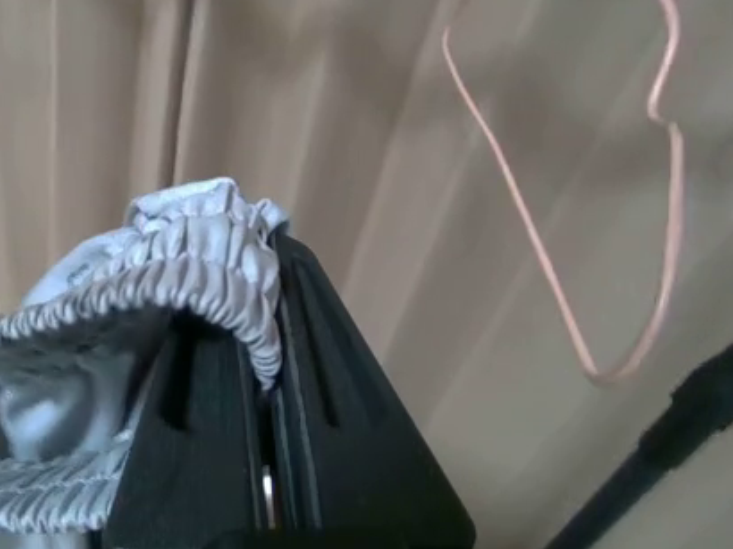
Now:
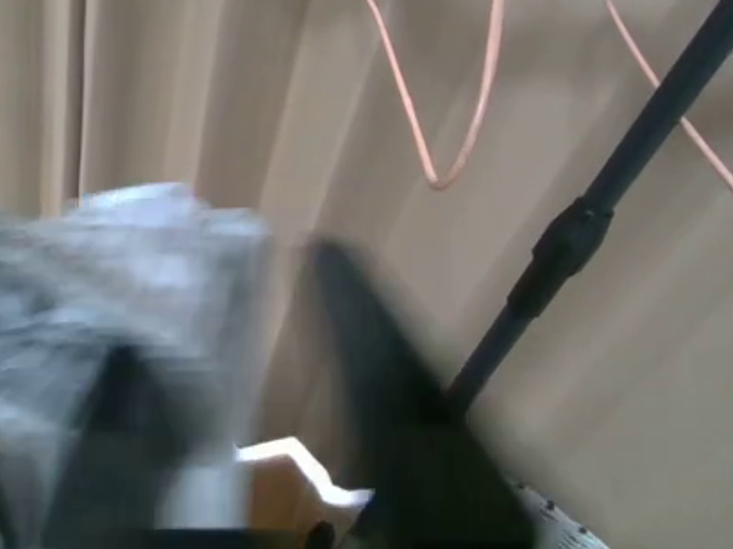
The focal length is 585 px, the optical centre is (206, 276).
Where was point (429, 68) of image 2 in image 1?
[533, 175]
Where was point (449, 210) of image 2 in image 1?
[552, 317]
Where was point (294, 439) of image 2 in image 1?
hidden
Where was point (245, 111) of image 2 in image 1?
[334, 209]
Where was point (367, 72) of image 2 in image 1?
[461, 175]
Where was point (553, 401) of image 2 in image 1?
[673, 531]
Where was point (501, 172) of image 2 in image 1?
[612, 282]
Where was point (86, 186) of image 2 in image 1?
hidden
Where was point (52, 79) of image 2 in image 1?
[141, 170]
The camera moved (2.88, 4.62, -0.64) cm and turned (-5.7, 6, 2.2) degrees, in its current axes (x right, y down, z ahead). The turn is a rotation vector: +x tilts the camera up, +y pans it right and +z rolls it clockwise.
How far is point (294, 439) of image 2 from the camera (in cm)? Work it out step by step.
Same point in image 1: hidden, so can't triangulate
Depth by eye ≈ 105.0 cm
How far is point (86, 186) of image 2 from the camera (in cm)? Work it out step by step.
Same point in image 1: hidden, so can't triangulate
Depth by eye ≈ 87.1 cm
